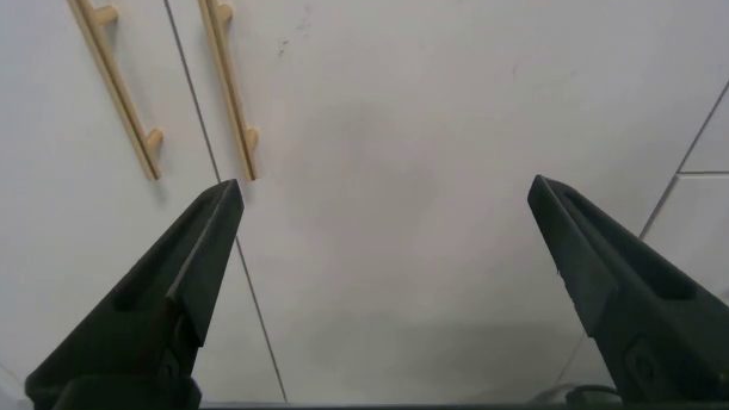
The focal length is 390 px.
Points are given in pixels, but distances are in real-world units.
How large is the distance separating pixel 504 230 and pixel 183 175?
0.969 ft

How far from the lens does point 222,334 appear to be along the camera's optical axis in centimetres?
48.1

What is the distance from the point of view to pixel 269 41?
0.258 metres

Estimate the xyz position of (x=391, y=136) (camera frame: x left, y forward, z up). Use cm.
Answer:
(-2.1, 30.5, 5.4)

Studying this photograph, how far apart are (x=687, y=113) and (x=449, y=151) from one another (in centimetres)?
18.2

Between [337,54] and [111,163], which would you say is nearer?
[337,54]

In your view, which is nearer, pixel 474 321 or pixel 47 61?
pixel 47 61

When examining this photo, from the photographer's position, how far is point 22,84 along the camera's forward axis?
0.273 meters

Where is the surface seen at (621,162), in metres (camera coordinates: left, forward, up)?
(-0.214, 0.322, 0.035)

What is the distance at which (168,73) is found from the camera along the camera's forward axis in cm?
27.2

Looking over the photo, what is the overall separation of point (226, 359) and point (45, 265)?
243 mm

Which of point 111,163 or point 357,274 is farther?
point 357,274

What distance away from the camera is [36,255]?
0.385m

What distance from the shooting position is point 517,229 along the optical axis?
0.368 metres

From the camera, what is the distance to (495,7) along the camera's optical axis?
0.246m

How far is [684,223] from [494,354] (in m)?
0.269

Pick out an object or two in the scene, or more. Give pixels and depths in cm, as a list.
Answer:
- cabinet fronts (374, 85): 27.8 cm

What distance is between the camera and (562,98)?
0.285 m
